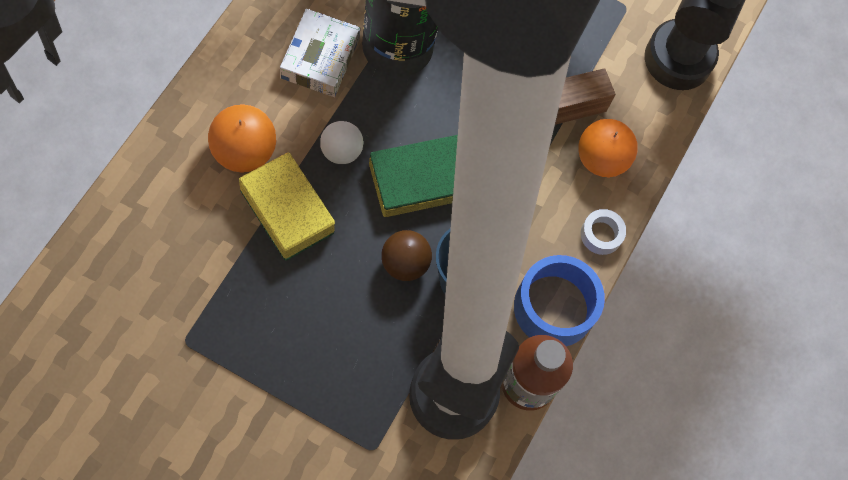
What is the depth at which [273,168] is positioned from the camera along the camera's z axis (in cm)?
129.7

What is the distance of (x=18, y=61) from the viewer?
2.38 m

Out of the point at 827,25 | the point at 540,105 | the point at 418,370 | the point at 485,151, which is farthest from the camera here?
the point at 827,25

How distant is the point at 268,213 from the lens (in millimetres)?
1277

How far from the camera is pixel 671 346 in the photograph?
2.29 meters

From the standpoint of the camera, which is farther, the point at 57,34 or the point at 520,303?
the point at 520,303

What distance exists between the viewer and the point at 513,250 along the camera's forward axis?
0.80 m

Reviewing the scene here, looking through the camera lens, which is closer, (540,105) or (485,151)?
(540,105)

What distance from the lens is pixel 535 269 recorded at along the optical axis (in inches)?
50.10

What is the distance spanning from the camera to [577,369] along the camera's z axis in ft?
7.40

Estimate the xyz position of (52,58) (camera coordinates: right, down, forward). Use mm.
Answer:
(-324, -158, 999)

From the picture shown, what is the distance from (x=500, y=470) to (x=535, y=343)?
0.15m

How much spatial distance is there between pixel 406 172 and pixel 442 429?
0.30 m

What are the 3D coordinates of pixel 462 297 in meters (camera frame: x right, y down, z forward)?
(0.030, 0.044, 0.887)

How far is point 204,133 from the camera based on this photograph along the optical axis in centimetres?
134.5

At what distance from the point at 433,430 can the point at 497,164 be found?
0.61 meters

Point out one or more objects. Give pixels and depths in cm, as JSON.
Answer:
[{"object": "sponge", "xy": [414, 175], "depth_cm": 131.6}]

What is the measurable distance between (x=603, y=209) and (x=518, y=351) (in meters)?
0.24
